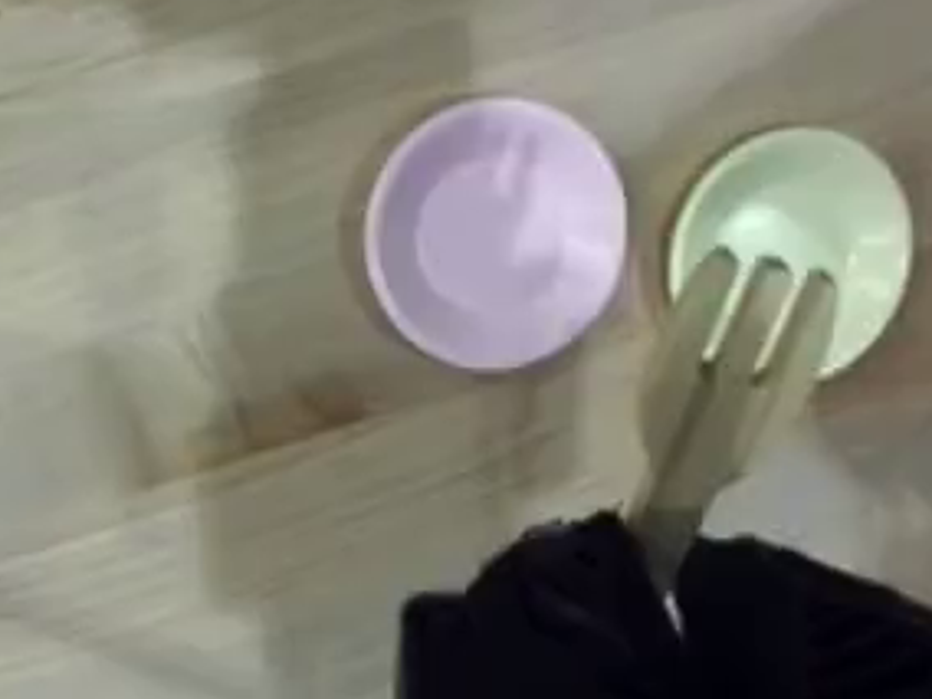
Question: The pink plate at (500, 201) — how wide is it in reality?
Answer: Approx. 7.9 cm.

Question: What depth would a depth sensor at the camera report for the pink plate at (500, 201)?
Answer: Approx. 35.3 cm.

